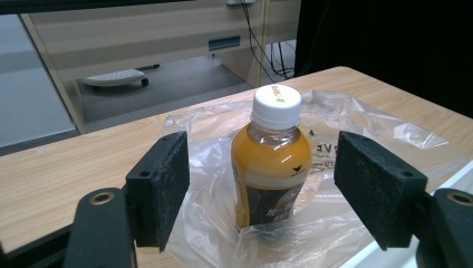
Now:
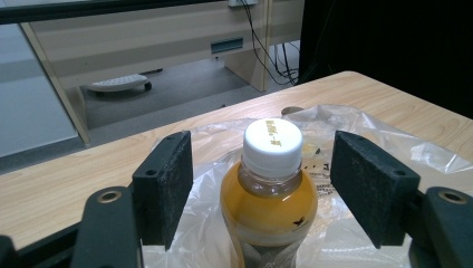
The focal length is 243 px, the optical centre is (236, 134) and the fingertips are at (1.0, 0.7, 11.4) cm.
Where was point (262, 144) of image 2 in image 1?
[270, 101]
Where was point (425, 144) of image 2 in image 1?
[407, 124]
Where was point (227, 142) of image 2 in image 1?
[229, 123]
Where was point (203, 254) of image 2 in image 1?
[213, 207]
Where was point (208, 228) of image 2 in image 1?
[217, 186]
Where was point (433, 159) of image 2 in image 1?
[413, 137]
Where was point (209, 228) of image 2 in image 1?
[217, 187]
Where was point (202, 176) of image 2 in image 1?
[209, 149]
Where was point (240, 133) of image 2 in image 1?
[243, 113]
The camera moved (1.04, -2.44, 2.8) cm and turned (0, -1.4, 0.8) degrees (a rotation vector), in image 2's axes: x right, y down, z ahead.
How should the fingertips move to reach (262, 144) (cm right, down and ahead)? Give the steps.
In image 1: (270, 101)
Lens distortion: small
Without the rotation = (270, 101) rotated by (0, 1.4, -0.8) degrees = (276, 100)
Parallax in y = 100 - 144 = -44 px
Pixels from centre = 100 - 134 = -34 px
Depth = (focal length · move down - pixels from centre · move ahead) / parallax = (243 · (-2.44) - (-34) · 2.8) / (-44) = (-592.92 - (-95.2)) / (-44) = -497.72 / (-44) = 11.3 cm
Right of the camera = (x - centre x) · depth / focal length = (262 - 236) · 11.3 / 243 = 1.2 cm
Down from the camera = (y - centre y) · depth / focal length = (144 - 134) · 11.3 / 243 = 0.5 cm
Offset = (right, down, depth) - fingertips = (1.2, 0.5, 11.3) - (1.0, 0.7, 11.4) = (0.2, -0.2, -0.1) cm
If I closed now, would that point be between the fingertips? yes
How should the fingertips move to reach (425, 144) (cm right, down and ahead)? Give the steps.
In image 1: (407, 124)
Lens distortion: small
Without the rotation = (407, 124) rotated by (0, 1.4, -0.8) degrees = (416, 121)
Parallax in y = 121 - 144 = -23 px
Pixels from centre = 121 - 134 = -13 px
Depth = (focal length · move down - pixels from centre · move ahead) / parallax = (243 · (-2.44) - (-13) · 2.8) / (-23) = (-592.92 - (-36.4)) / (-23) = -556.52 / (-23) = 24.2 cm
Right of the camera ≈ 19.0 cm
Down from the camera ≈ 1.0 cm
Offset = (right, down, depth) - fingertips = (19.0, 1.0, 24.2) - (1.0, 0.7, 11.4) = (18.0, 0.3, 12.8) cm
If I closed now, would that point be between the fingertips? no
